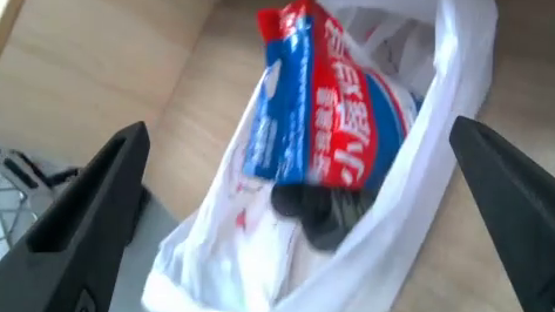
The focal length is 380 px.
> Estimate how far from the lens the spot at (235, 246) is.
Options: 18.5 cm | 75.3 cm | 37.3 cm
37.3 cm
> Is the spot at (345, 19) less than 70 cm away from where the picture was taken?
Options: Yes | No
Yes
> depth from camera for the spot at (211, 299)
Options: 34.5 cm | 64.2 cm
34.5 cm
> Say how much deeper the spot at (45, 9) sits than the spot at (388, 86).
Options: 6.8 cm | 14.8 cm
14.8 cm
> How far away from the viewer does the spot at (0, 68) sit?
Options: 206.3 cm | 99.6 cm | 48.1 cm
48.1 cm
